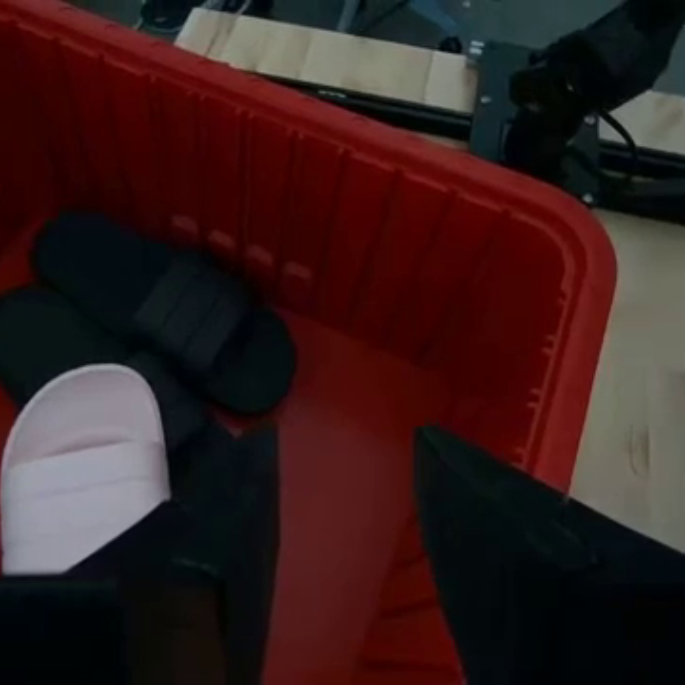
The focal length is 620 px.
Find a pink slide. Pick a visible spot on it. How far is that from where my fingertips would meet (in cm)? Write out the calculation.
Where the fingertips would meet: pixel (349, 455), depth ≈ 11.0 cm
Pink slide: pixel (80, 467), depth ≈ 35.1 cm
Ahead = object depth − fingertip depth = 35.1 − 11.0 = 24.1 cm
Right of the fingertips ≈ -13.1 cm
Down from the fingertips ≈ 4.9 cm
Total distance = √(ahead² + right² + down²) = √(24.1² + (-13.1)² + 4.9²) = 27.9 cm
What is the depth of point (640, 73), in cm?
45.4
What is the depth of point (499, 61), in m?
0.663
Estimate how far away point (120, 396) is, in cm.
38.3
